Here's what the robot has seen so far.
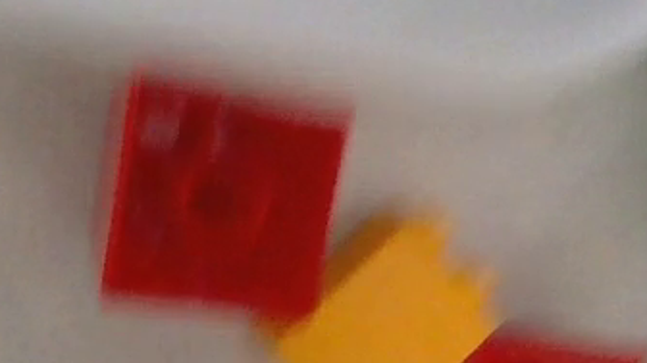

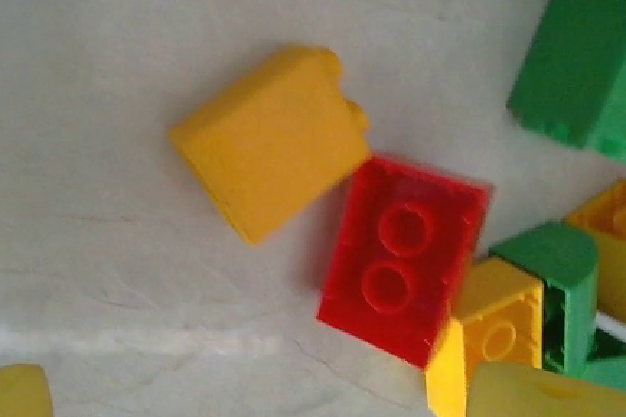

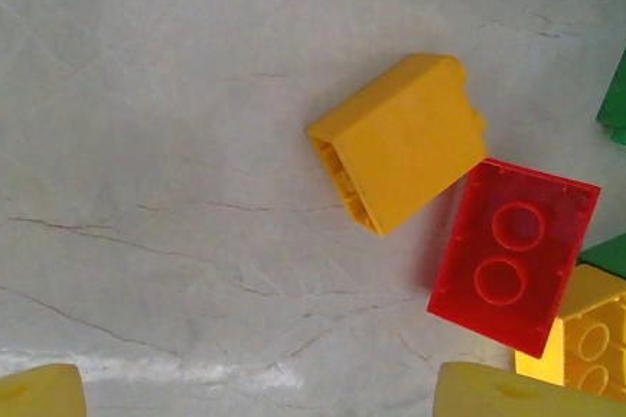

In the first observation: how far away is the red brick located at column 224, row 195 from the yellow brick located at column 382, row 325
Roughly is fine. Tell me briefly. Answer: Estimated: 2in.
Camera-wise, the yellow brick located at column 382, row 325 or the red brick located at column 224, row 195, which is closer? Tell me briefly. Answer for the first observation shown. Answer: Looks like the red brick.
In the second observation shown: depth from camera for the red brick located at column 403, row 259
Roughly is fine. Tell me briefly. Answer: 6in from the camera.
